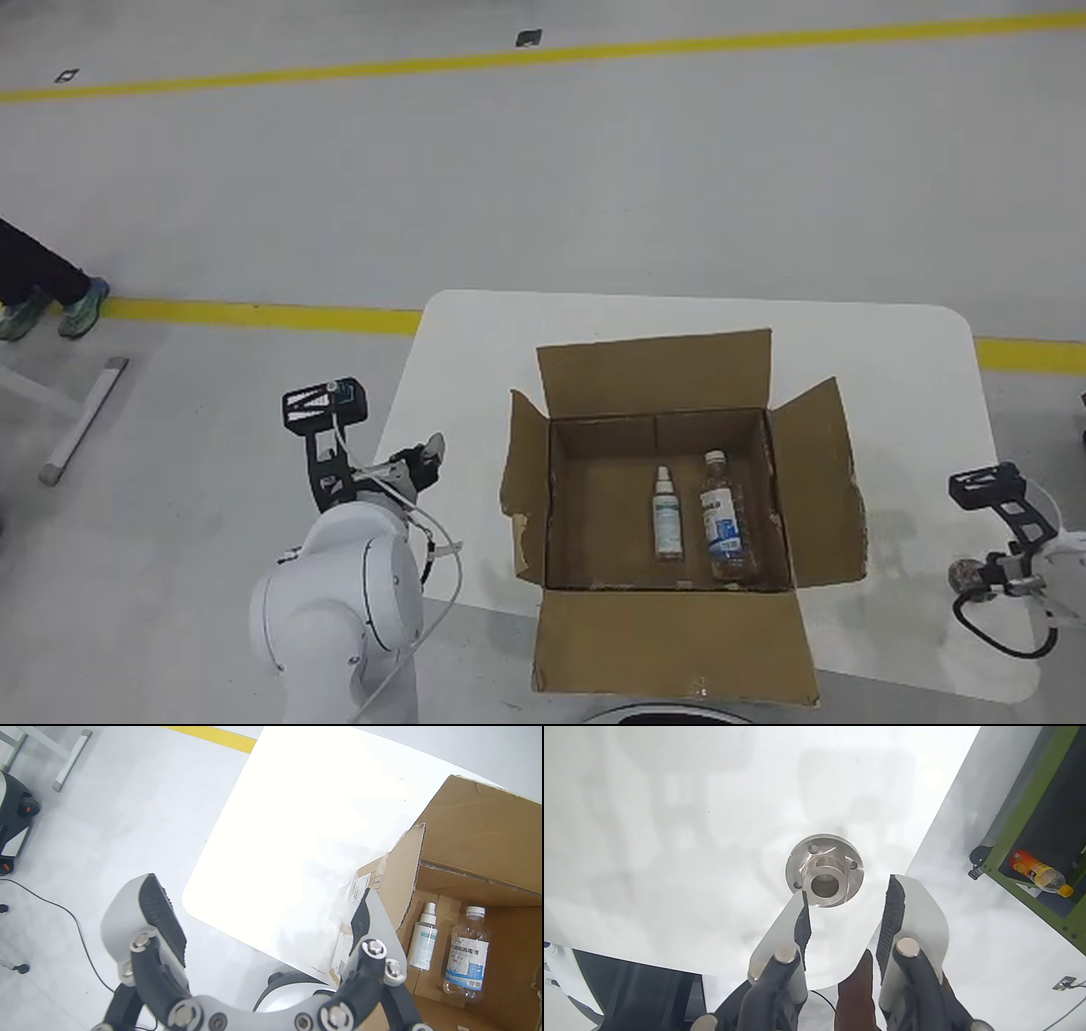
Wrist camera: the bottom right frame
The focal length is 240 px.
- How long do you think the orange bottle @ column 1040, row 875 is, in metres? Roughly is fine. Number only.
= 0.20
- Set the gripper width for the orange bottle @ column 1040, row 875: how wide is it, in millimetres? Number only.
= 68
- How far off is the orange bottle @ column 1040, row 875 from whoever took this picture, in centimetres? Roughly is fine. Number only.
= 67
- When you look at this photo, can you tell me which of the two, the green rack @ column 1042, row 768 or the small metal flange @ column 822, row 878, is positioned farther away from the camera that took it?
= green rack
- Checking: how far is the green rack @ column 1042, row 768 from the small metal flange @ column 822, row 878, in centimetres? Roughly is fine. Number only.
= 82
